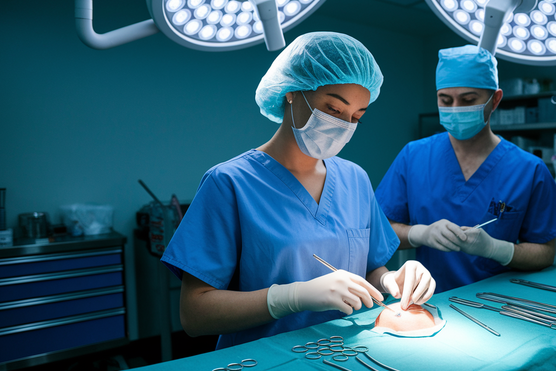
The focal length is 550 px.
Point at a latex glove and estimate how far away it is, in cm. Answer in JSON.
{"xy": [322, 294], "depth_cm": 106.1}
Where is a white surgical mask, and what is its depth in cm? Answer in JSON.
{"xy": [322, 134], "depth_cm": 121.3}
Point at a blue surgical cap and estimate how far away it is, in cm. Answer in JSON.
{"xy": [316, 69], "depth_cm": 119.5}
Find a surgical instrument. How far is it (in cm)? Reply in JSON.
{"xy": [518, 315], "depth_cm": 116.6}
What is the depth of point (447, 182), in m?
1.749
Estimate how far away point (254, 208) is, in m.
1.166
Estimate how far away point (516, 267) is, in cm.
158.9
